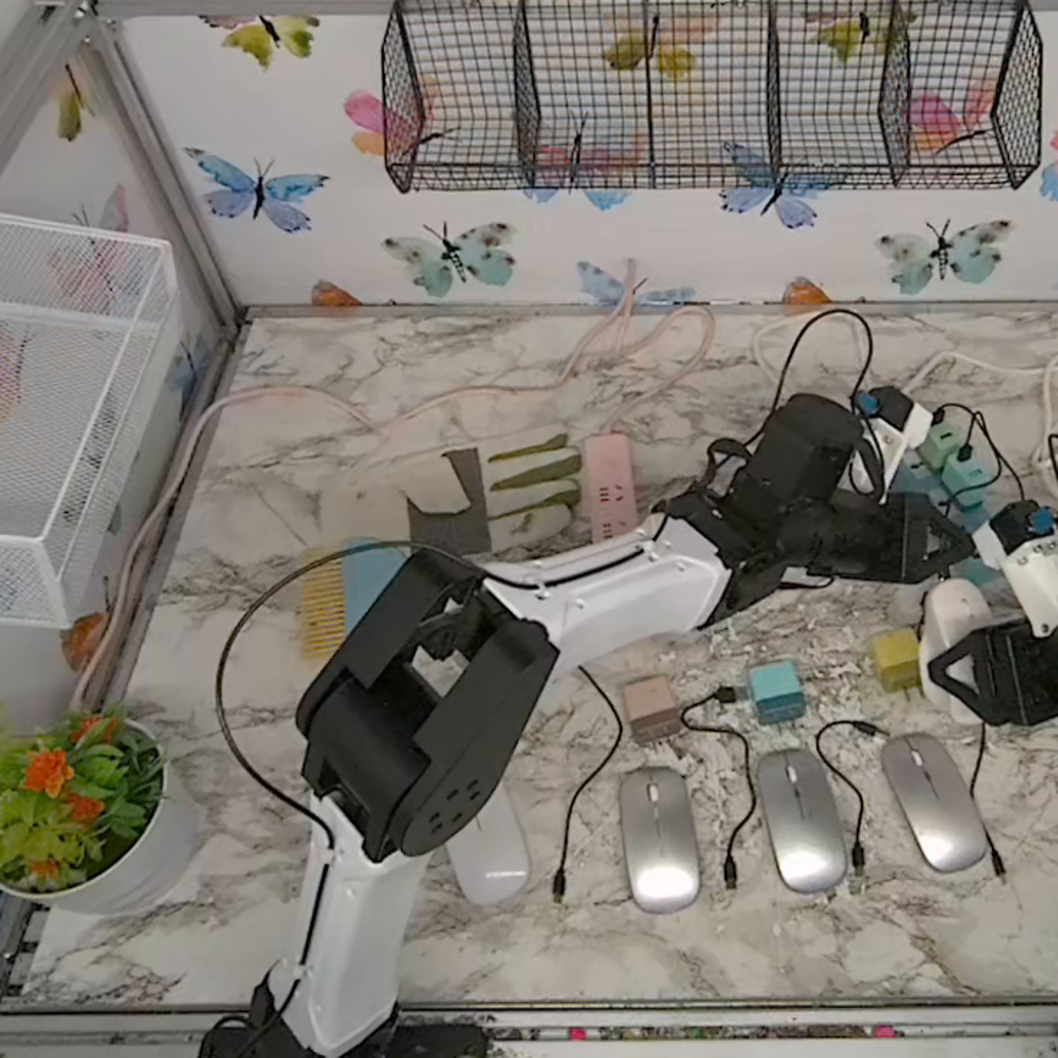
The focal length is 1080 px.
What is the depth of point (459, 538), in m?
1.018
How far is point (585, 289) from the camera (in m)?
1.259
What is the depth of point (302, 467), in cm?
110.1
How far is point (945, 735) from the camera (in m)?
0.919
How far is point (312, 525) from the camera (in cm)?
105.0
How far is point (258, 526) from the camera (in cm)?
105.1
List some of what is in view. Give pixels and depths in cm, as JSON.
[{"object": "pink charger plug", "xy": [651, 702], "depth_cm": 92.2}, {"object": "silver mouse", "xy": [939, 814], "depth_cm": 86.1}, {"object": "teal charger plug", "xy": [778, 692], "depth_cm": 91.8}, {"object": "silver mouse", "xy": [656, 804], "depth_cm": 86.1}, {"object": "black charging cable white mouse", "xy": [617, 736], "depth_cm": 91.7}, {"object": "silver mouse", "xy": [797, 801], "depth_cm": 85.8}]
